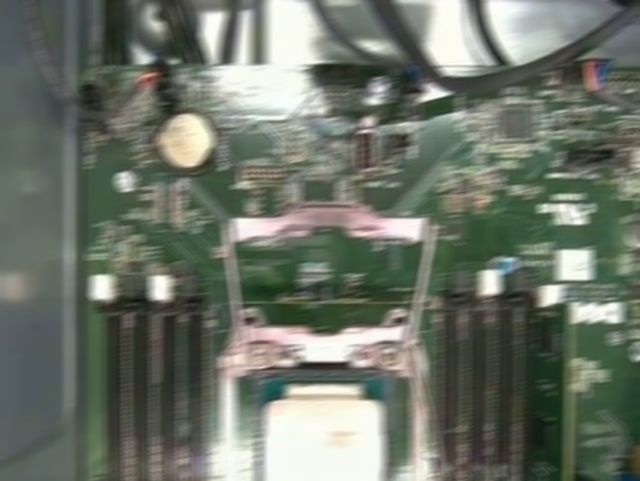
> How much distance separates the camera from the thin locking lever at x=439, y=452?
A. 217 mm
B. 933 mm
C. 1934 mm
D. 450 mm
A
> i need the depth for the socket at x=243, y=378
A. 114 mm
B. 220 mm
B
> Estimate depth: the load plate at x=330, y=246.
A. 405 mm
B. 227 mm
B
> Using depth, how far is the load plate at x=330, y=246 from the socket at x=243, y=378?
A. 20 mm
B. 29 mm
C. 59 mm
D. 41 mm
C
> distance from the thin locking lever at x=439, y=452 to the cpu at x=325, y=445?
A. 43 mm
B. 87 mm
A
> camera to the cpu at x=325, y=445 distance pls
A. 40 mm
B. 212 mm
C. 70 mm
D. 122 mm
B
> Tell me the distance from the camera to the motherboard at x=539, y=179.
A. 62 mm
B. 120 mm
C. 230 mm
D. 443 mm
C
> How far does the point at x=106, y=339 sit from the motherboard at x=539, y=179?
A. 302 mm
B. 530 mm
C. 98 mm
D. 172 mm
D
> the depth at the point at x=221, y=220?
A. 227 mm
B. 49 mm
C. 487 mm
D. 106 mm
A
